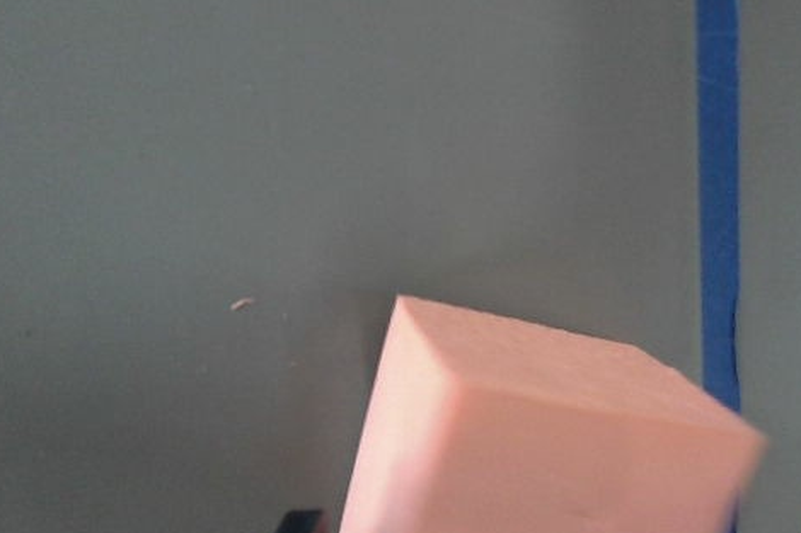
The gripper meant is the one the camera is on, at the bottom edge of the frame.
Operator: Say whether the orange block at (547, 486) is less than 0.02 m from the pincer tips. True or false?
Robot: false
